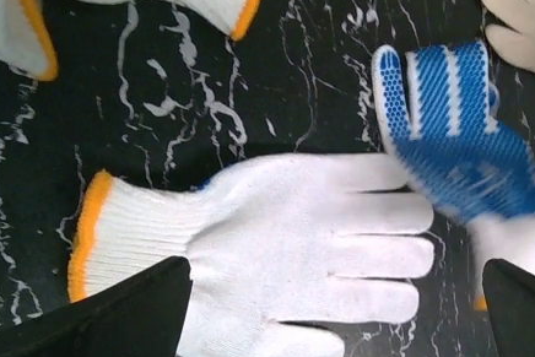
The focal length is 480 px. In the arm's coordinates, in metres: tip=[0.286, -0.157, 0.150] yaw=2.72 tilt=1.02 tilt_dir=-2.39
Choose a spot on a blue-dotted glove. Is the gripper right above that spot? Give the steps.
Blue-dotted glove: pixel (523, 209)
Going straight down, the gripper lands at: (210, 248)
Error right in the image ≈ 0.146 m
Error up in the image ≈ 0.023 m
Image right, in the arm's axes = (cos(yaw), sin(yaw)) = (cos(2.72), sin(2.72)) = (-0.912, 0.409)
Image up, in the arm's axes = (-sin(yaw), cos(yaw)) = (-0.409, -0.912)
Move = error right * image right + error up * image up = 0.146 * (-0.912, 0.409) + 0.023 * (-0.409, -0.912) = (-0.143, 0.039) m
New position = tip + move = (0.286, -0.157) + (-0.143, 0.039) = (0.143, -0.118) m
Distance to move = sqrt((-0.143)^2 + 0.039^2) = 0.148 m
Lined up (within 0.02 m)? 0.148 >= 0.02, so no
